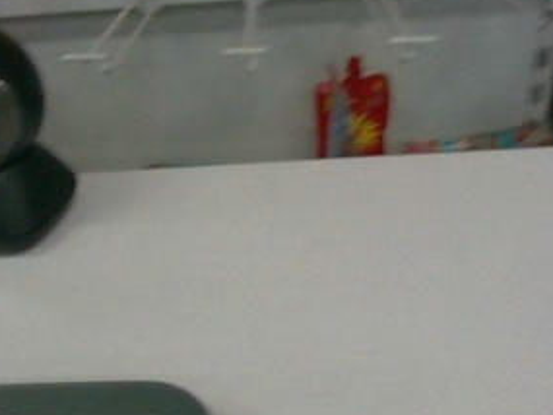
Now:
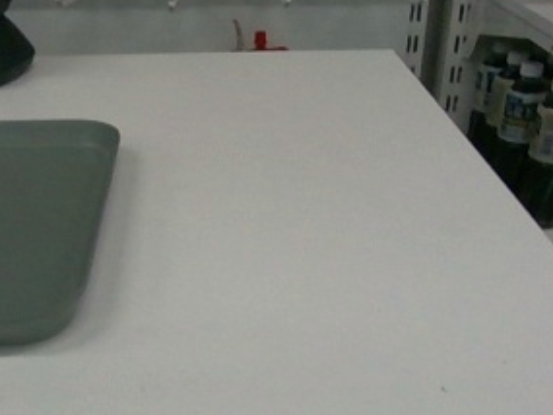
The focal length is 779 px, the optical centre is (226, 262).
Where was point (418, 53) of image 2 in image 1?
[546, 70]
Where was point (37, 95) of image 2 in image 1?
[83, 270]
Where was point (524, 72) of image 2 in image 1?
out of view
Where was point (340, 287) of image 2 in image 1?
out of view
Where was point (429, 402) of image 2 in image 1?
out of view
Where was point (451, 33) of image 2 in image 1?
out of view
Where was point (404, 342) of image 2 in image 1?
out of view
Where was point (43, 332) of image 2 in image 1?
out of view
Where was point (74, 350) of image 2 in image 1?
out of view
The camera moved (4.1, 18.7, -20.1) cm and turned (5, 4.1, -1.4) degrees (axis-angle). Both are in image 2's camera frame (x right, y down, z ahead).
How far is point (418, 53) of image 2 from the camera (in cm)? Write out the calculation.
In image 1: (546, 70)
Lens distortion: small
With the camera's turn undone = (546, 70) rotated by (-5, -4.1, 1.4) degrees = (481, 152)
Parallax in y = 152 - 53 = 99 px
Pixels from centre = 152 - 262 = -110 px
Depth = (focal length * move down - pixels from centre * move ahead) / parallax = (779 * 18.7 - (-110) * (-20.1)) / 99 = (14567.3 - 2211) / 99 = 12356.3 / 99 = 124.8 cm
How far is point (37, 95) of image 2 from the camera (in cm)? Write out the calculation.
In image 1: (83, 270)
Lens distortion: small
With the camera's turn undone = (83, 270) rotated by (-5, -4.1, 1.4) degrees = (23, 335)
Parallax in y = 335 - 95 = 240 px
Pixels from centre = 335 - 262 = 73 px
Depth = (focal length * move down - pixels from centre * move ahead) / parallax = (779 * 18.7 - 73 * (-20.1)) / 240 = (14567.3 - (-1467.3)) / 240 = 16034.6 / 240 = 66.8 cm
